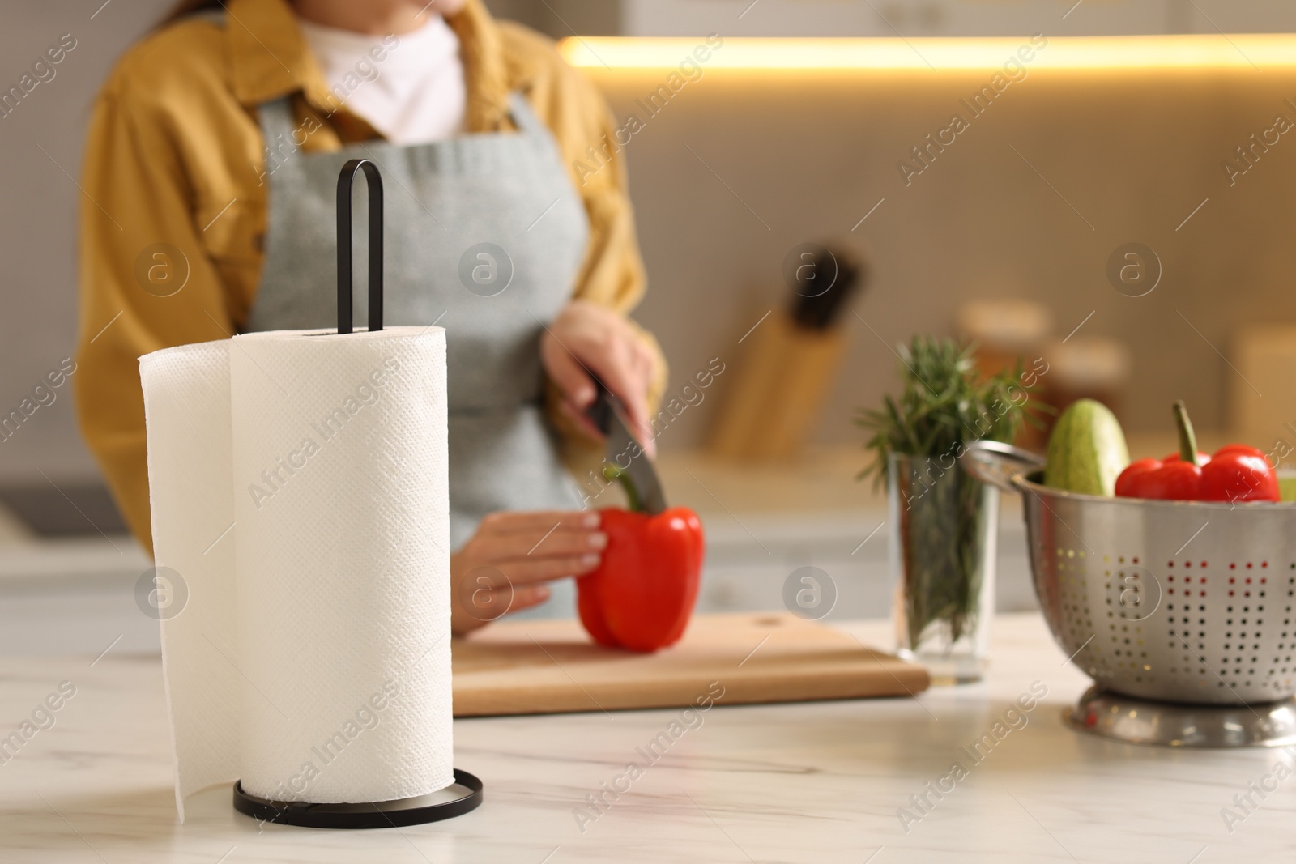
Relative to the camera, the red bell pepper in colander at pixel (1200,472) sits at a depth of 4 feet.
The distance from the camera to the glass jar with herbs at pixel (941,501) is 4 feet.
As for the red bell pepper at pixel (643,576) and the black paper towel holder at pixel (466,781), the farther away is the red bell pepper.
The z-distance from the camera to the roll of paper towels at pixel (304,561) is 3 feet.
